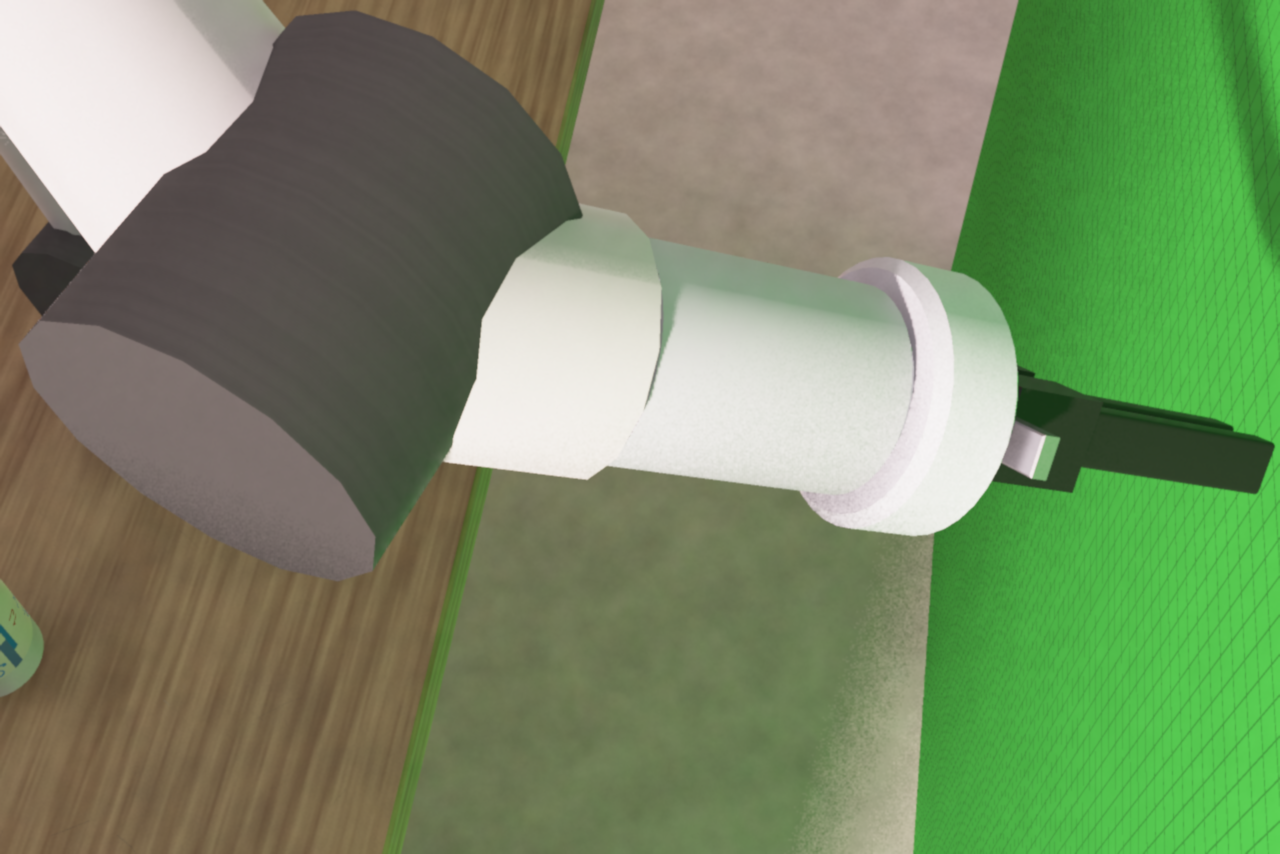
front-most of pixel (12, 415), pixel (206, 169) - Pixel (206, 169).
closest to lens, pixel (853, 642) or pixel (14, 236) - Pixel (14, 236).
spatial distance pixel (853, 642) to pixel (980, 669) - 0.45 metres.
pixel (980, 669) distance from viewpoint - 1.28 metres.
